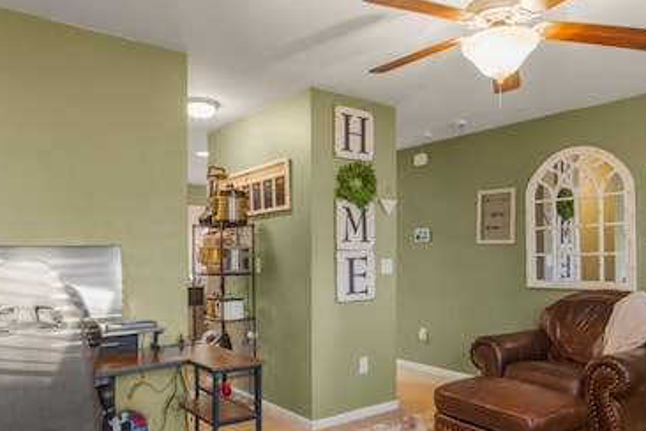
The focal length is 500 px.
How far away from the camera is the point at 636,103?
3796 millimetres

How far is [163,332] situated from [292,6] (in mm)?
1898

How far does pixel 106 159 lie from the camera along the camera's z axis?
2.90 metres

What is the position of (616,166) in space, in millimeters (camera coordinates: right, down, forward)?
(2302, -371, 3866)

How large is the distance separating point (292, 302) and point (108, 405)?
1775 mm

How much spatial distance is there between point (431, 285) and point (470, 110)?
6.23 feet

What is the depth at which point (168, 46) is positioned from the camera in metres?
3.11

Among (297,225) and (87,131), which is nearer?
(87,131)

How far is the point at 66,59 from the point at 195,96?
1.19 m

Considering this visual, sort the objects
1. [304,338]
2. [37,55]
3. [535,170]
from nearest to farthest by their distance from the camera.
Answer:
[37,55] → [304,338] → [535,170]

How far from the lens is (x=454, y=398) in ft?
9.43

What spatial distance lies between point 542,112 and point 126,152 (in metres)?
3.30

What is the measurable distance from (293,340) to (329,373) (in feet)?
1.23

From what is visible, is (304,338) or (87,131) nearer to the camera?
(87,131)

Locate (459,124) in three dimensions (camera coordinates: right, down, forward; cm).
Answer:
(127, -82, 467)

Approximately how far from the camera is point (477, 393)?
112 inches

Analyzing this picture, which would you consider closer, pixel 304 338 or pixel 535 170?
pixel 304 338

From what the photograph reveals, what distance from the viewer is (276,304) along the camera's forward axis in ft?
13.2

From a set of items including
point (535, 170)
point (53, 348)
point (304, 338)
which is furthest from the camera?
point (535, 170)

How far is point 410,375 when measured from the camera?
515 cm

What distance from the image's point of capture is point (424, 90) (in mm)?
3835

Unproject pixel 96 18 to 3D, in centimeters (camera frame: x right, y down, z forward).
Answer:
(-116, -100, 277)

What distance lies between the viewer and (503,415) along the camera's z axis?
2.58 m
